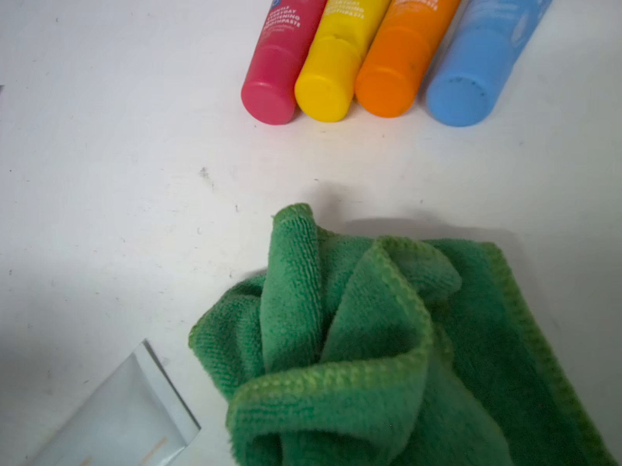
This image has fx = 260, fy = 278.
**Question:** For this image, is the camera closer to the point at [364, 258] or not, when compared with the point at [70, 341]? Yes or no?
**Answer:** Yes

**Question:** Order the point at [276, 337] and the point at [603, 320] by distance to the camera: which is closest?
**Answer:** The point at [276, 337]

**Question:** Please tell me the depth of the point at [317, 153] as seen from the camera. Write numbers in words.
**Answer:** Twelve centimetres

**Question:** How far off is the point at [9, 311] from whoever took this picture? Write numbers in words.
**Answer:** Thirteen centimetres

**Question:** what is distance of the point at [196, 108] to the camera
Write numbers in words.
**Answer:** Thirteen centimetres

